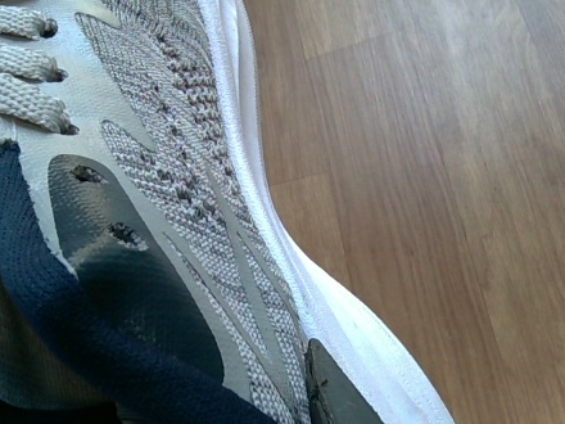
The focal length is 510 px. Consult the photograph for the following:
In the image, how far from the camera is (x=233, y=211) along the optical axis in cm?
10.2

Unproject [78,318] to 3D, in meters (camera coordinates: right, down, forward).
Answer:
(-0.025, 0.013, 0.060)

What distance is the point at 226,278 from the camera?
8.5cm

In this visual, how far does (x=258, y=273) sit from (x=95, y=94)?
0.144 ft

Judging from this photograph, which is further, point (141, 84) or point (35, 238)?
point (141, 84)

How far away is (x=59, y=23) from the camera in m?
0.104

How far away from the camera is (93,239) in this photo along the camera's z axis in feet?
0.220

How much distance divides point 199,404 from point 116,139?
0.156 feet

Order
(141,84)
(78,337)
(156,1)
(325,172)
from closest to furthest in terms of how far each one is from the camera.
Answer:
(78,337) < (141,84) < (156,1) < (325,172)

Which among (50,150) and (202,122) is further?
(202,122)

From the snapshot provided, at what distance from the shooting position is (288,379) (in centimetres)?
7.9

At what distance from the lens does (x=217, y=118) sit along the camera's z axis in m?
0.125

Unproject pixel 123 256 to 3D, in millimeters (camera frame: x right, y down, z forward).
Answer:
(-21, 6, 68)

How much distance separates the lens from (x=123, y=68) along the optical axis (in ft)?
0.341

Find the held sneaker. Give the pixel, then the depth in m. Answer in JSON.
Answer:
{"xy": [175, 121], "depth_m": 0.105}

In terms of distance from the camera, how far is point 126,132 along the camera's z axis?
0.090 meters
